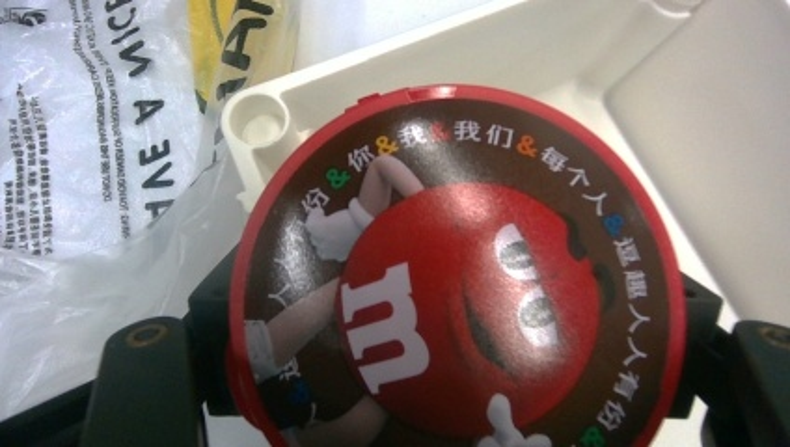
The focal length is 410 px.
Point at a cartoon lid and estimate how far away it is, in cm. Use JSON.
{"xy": [459, 306], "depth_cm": 5.2}
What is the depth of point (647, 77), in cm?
18.9
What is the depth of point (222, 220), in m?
0.137
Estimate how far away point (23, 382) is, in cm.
13.3
